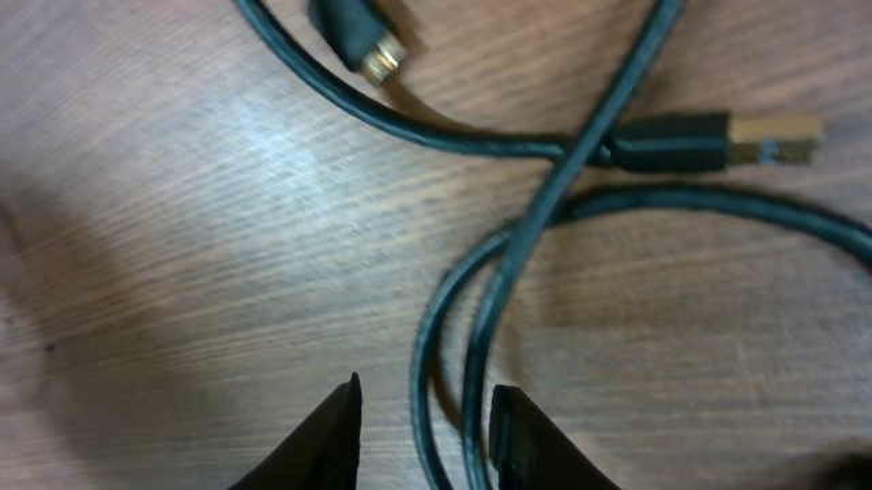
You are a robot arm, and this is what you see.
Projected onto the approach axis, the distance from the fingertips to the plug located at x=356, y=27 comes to 4 cm.
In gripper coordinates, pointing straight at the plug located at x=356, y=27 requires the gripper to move up.
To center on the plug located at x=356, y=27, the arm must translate left.
